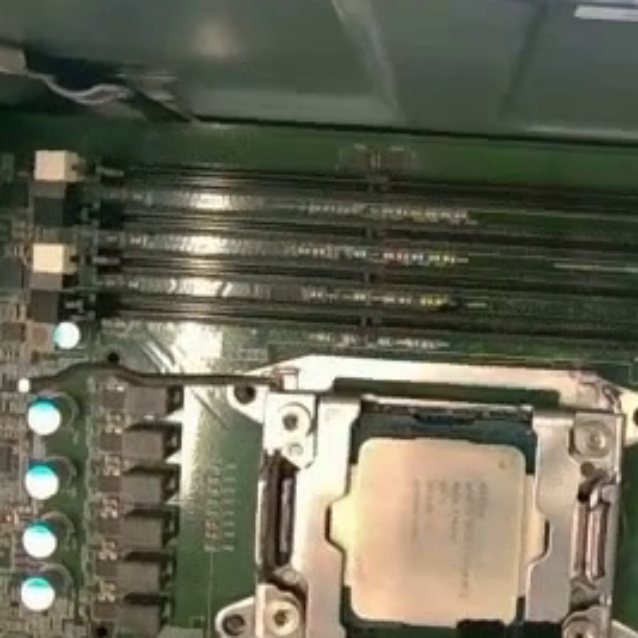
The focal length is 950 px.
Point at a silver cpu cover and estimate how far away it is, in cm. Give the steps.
Location: (419, 512)
Opposite edges: (259, 510), (617, 531)
Size in the image = sqrt((617 - 259)**2 + (531 - 510)**2) = 359 px
True size ~ 8.3 cm
Depth = focal length * true size / size in the image = 950 * 8.3 / 359 = 22.0 cm
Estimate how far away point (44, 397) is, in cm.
21.8
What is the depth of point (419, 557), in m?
0.217
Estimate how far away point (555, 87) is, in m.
0.168
